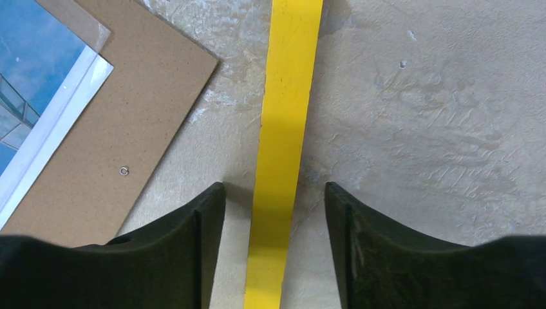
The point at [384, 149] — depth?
14.6 centimeters
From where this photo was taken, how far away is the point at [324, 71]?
13.5 centimeters
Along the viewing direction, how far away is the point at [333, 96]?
13.9 centimeters
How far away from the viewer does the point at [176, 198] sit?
15.5 centimeters
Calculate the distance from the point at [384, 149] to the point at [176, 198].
11.5 centimeters
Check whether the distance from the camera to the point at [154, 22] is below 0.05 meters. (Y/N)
N
